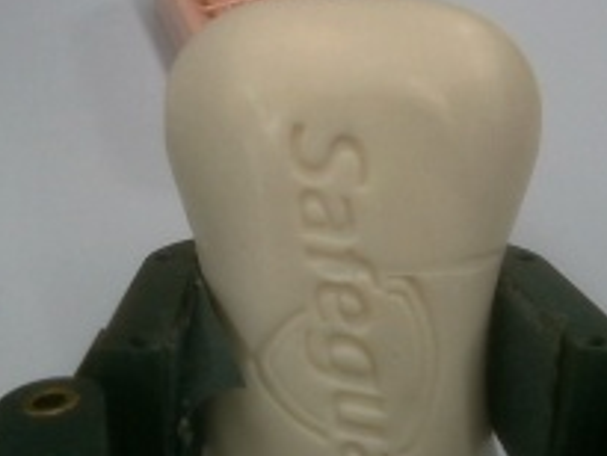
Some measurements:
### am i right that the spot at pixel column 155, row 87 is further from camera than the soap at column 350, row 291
yes

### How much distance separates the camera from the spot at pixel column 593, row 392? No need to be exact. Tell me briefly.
About 7 centimeters.

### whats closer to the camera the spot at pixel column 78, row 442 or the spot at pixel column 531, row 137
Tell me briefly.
The spot at pixel column 78, row 442, by the look of it.

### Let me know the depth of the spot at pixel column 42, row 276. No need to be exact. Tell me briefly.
Its depth is about 22 centimeters.

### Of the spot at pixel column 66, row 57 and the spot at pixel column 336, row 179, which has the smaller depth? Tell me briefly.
The spot at pixel column 336, row 179 is closer to the camera.

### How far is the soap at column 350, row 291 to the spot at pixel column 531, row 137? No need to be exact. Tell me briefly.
That's roughly 3 centimeters.

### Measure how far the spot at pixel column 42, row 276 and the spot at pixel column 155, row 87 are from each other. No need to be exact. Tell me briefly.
Looks like 10 centimeters.

